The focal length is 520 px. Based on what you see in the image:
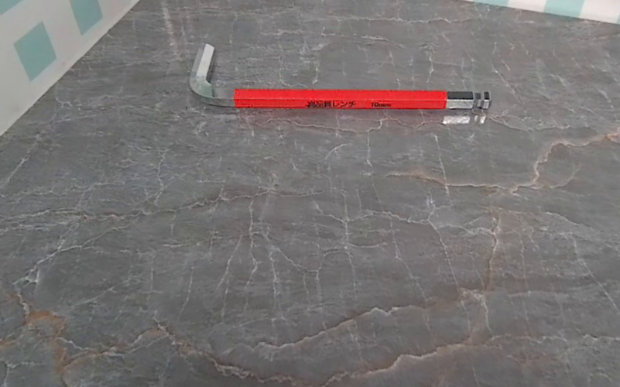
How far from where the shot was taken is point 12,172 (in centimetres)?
28.4

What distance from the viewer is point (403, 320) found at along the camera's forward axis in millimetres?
220

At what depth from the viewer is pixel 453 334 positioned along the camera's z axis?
215 millimetres

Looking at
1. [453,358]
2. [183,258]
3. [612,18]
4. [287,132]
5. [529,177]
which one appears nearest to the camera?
[453,358]

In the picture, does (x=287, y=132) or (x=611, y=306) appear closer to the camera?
(x=611, y=306)

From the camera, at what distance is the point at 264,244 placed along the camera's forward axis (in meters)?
0.25

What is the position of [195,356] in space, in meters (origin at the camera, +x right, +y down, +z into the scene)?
(-0.043, 0.059, 0.214)

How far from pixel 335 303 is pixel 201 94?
0.484ft

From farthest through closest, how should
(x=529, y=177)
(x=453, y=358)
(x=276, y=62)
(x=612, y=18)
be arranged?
(x=612, y=18), (x=276, y=62), (x=529, y=177), (x=453, y=358)

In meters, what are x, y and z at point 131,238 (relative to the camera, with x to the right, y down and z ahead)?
(-0.081, 0.018, 0.252)

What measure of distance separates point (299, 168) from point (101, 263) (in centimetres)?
10.2

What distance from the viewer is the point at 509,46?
0.35 m

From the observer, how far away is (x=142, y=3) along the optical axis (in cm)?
39.3

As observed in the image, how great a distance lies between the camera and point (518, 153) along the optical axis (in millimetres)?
281

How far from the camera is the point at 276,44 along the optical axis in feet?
1.16

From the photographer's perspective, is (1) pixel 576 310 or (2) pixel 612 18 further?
(2) pixel 612 18

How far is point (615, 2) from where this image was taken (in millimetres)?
391

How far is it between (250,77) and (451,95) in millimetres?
126

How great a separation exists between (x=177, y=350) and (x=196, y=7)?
10.06 inches

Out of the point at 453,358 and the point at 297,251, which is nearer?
the point at 453,358

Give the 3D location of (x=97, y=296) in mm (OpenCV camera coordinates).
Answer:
(-88, 40, 234)

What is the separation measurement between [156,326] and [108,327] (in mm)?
19

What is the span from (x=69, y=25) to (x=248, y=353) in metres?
0.29
